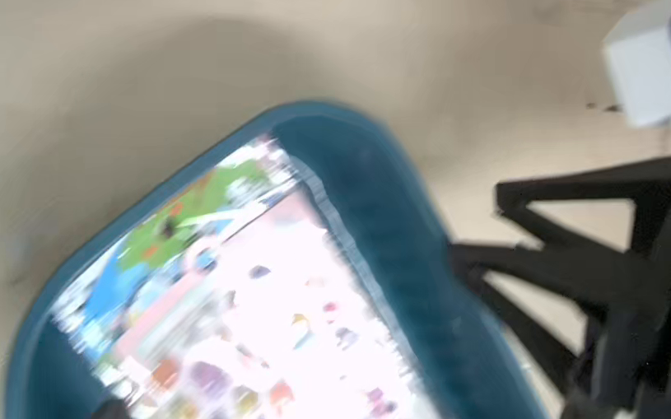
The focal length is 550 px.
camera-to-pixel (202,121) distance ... 262 mm
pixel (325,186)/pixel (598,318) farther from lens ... pixel (325,186)
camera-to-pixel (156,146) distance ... 254 mm
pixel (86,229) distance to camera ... 243 mm
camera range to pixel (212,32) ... 261 mm
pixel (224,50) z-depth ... 264 mm
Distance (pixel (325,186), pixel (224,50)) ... 79 mm
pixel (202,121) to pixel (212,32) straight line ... 41 mm
